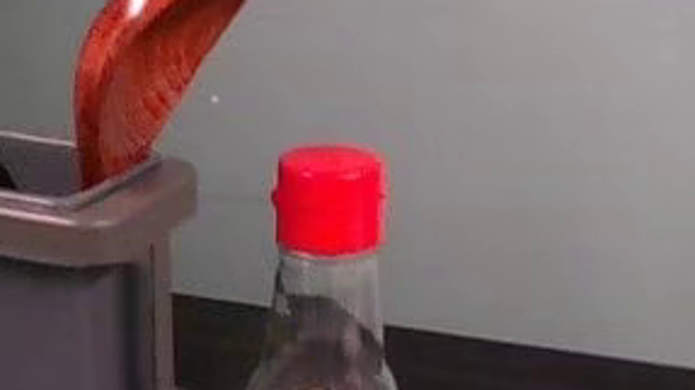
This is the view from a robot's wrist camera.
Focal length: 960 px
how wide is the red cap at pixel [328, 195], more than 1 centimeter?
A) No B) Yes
B
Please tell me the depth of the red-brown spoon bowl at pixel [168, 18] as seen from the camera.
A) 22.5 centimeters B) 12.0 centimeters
A
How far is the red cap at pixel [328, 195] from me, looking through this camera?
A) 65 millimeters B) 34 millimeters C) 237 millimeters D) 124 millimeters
C
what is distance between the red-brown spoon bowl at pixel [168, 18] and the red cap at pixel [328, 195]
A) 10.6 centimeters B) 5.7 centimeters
B
